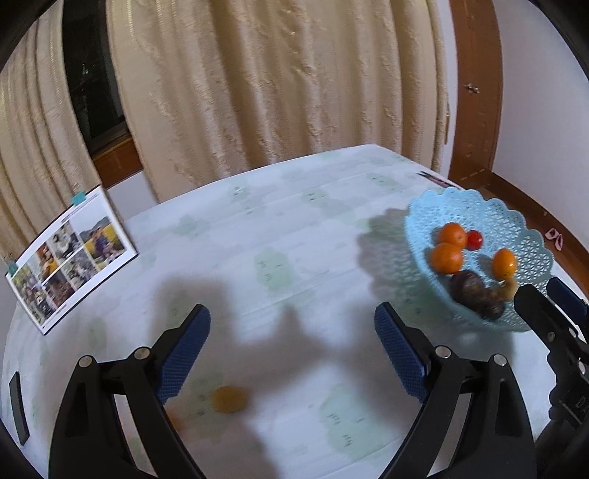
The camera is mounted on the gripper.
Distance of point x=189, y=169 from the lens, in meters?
~0.600 m
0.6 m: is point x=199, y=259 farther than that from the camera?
No
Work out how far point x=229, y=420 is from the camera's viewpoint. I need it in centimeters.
~14.0 cm
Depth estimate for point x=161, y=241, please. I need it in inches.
~13.4 in
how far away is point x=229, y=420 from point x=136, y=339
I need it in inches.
~6.0 in
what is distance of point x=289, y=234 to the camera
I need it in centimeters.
~30.6 cm
